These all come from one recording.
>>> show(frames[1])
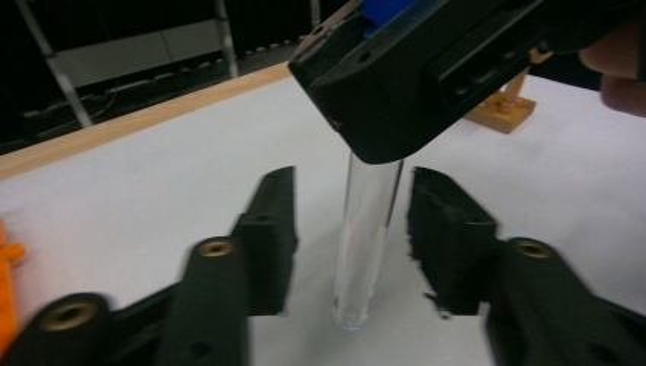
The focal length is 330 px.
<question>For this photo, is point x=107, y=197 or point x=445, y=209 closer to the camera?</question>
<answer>point x=445, y=209</answer>
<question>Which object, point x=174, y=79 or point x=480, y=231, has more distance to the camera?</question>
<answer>point x=174, y=79</answer>
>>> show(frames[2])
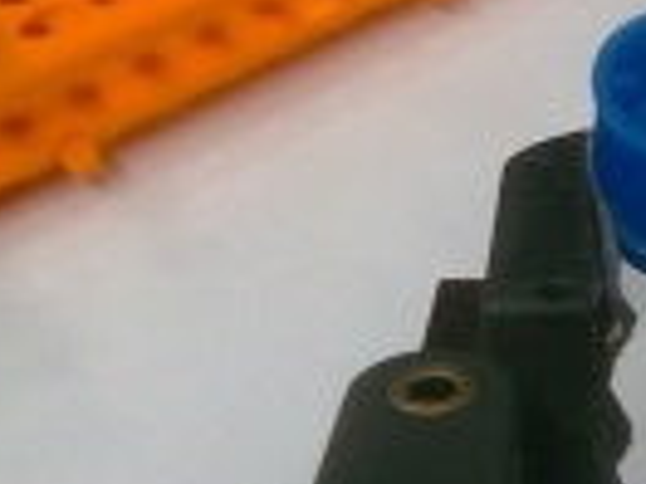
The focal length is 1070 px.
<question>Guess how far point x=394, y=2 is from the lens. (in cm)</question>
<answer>approximately 39.4cm</answer>
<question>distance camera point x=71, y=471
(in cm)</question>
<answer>approximately 29.0cm</answer>
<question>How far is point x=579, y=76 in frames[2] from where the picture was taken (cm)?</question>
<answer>approximately 35.0cm</answer>
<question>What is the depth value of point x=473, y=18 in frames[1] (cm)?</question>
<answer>approximately 6.2cm</answer>
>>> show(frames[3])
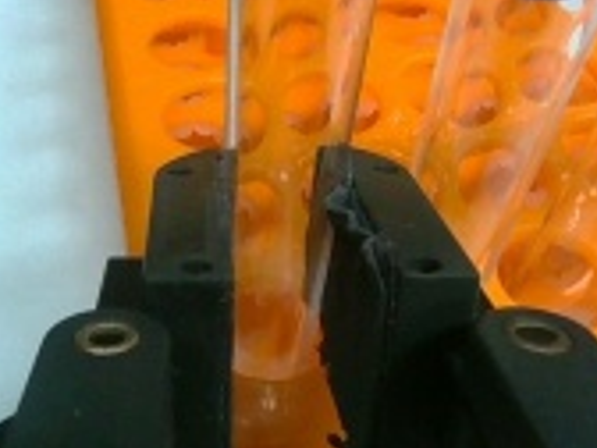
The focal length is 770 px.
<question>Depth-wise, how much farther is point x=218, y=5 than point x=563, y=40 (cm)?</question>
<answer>approximately 9.6cm</answer>
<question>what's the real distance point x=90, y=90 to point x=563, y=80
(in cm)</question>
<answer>approximately 16.3cm</answer>
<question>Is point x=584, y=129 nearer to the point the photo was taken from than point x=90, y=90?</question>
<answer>yes</answer>
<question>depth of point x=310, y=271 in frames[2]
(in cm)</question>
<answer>approximately 31.7cm</answer>
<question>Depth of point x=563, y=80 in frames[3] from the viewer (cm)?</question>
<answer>approximately 8.0cm</answer>
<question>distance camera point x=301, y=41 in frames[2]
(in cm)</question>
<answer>approximately 36.7cm</answer>
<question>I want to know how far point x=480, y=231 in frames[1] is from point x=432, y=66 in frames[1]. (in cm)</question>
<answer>approximately 3.7cm</answer>
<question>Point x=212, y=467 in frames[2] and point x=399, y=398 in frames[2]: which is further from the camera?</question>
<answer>point x=212, y=467 in frames[2]</answer>
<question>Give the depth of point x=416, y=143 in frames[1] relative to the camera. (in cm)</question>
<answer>approximately 7.2cm</answer>
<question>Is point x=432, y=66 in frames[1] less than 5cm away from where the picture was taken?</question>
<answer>no</answer>
